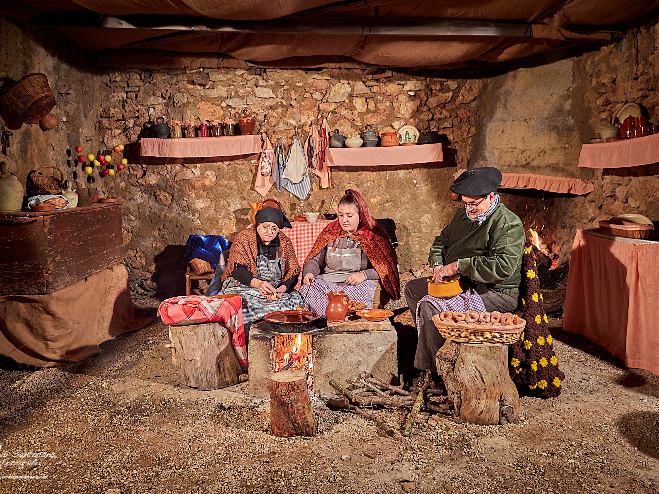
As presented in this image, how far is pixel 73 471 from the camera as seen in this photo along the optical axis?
2504 millimetres

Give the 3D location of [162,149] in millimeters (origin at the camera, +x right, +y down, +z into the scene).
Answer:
(-2123, -1241, 6098)

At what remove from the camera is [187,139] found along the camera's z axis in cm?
611

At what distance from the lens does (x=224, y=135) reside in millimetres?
6264

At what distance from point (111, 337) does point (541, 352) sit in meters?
3.88

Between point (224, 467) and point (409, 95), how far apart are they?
5399 millimetres

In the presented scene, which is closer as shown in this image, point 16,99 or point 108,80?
point 16,99

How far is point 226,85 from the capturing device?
20.8 ft

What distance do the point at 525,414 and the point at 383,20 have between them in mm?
3817

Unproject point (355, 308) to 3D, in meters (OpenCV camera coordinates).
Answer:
(0.20, 0.48, 3.80)

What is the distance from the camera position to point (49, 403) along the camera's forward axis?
332cm

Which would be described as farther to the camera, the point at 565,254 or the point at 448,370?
the point at 565,254

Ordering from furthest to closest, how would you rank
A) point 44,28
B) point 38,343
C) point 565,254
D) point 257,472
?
point 565,254
point 44,28
point 38,343
point 257,472

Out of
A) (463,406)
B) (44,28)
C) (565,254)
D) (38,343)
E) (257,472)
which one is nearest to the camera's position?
(257,472)

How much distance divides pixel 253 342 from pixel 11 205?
7.40 ft

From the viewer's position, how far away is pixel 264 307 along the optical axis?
154 inches

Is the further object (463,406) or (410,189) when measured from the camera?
(410,189)

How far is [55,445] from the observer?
275cm

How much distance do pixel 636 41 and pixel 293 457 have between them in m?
5.18

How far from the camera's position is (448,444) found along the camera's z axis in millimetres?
2759

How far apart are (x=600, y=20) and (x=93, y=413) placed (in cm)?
559

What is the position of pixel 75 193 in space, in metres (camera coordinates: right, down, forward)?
(-2.39, -0.51, 4.48)

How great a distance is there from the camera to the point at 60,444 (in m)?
2.77
